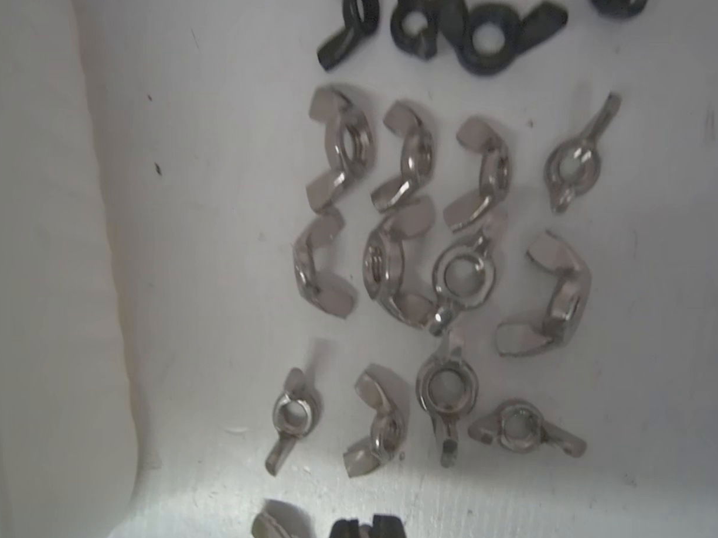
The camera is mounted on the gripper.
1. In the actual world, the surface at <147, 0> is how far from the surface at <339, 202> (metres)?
Straight line: 0.101 m.
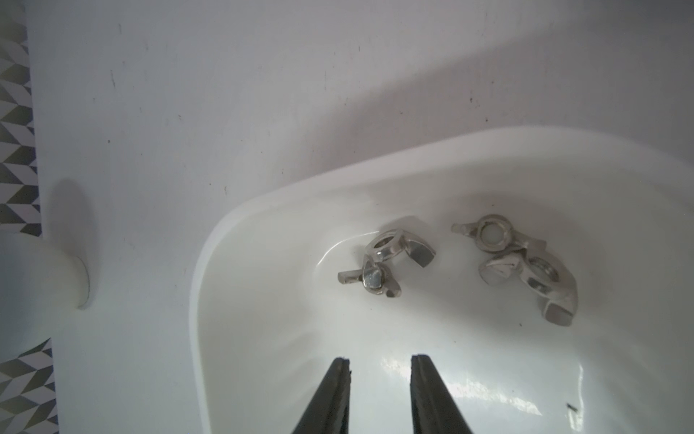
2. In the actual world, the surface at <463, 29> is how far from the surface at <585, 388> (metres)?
Straight line: 0.155 m.
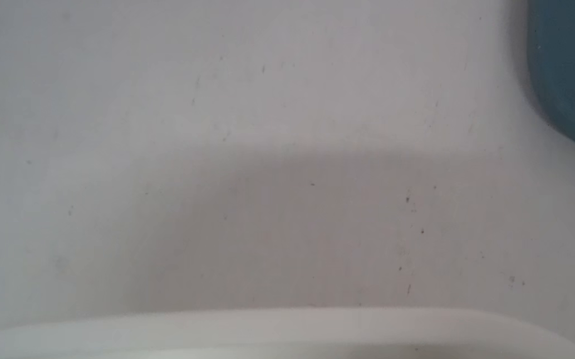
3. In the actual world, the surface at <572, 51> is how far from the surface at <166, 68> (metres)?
Straight line: 0.146 m.
